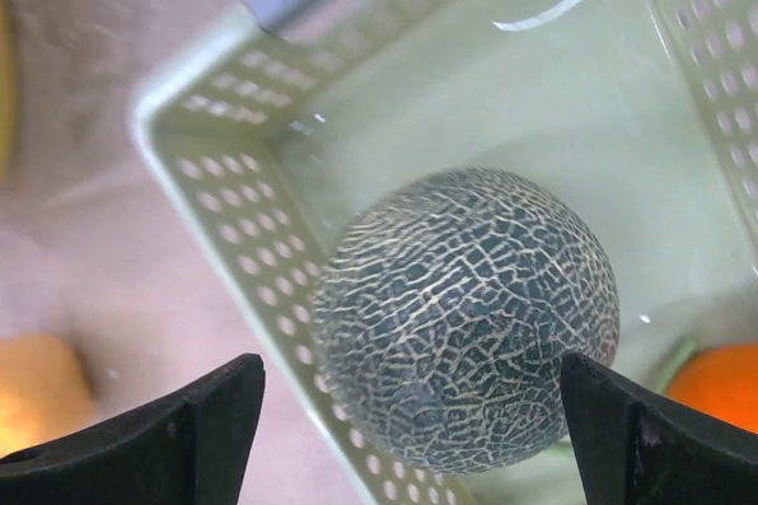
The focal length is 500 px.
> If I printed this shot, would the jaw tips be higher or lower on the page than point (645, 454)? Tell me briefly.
In the shot, the jaw tips appear higher than point (645, 454).
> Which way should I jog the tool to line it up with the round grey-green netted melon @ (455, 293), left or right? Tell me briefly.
Right for the round grey-green netted melon @ (455, 293).
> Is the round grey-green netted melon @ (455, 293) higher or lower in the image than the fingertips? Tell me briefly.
The round grey-green netted melon @ (455, 293) is higher in the image.
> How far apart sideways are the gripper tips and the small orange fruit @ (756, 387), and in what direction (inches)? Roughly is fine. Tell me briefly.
Roughly 5 inches to the right.
